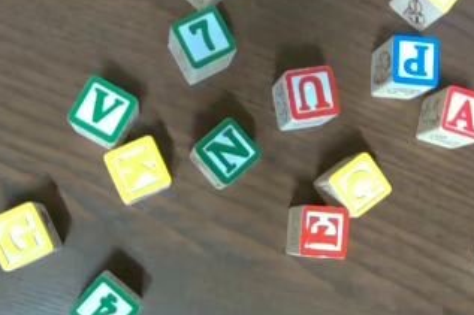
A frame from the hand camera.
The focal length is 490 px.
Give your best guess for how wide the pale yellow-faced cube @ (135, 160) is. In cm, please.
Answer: 3.0 cm
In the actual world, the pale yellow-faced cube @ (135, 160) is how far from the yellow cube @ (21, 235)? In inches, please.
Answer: 3.0 in
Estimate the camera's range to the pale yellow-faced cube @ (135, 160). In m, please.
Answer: 0.275 m
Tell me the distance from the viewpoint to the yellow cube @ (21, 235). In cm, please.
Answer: 26.7 cm
